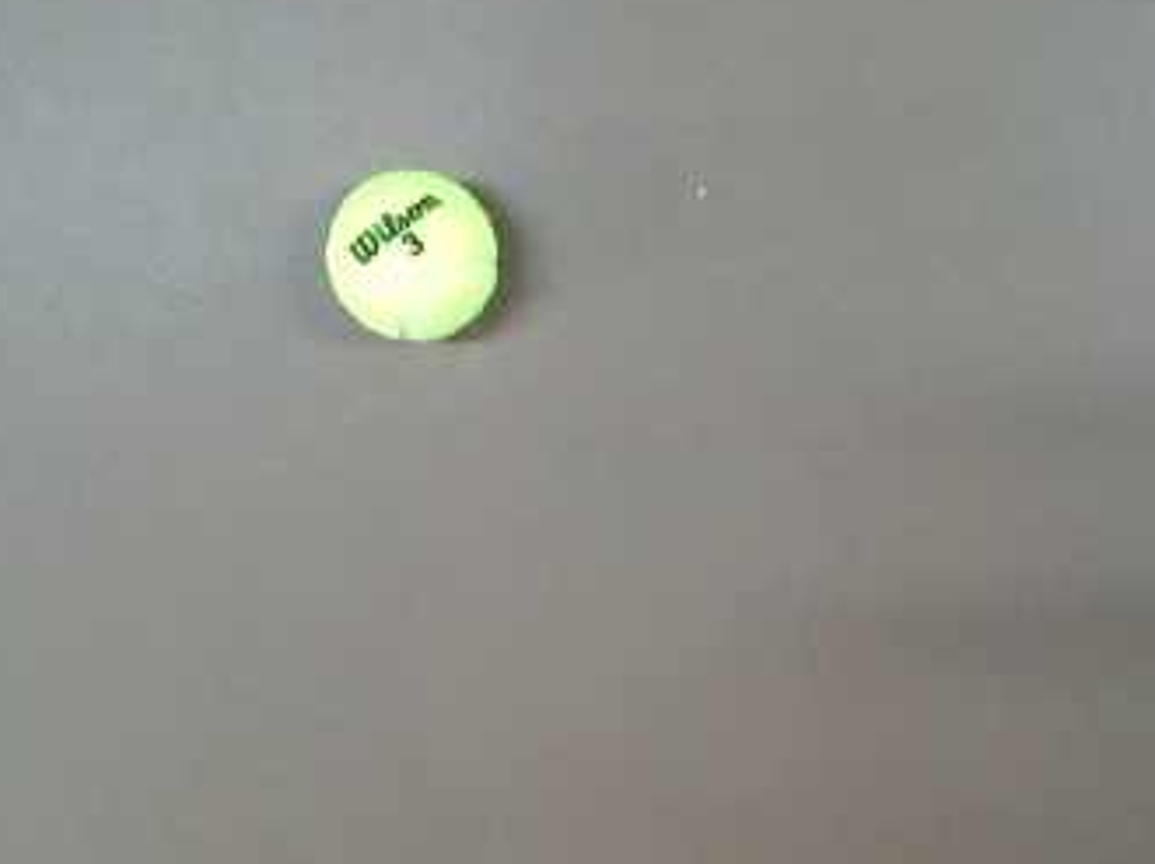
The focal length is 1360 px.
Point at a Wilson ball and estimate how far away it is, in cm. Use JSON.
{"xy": [407, 257], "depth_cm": 52.4}
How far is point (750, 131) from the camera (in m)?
0.573
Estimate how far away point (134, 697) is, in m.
0.631
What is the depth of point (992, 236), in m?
0.583
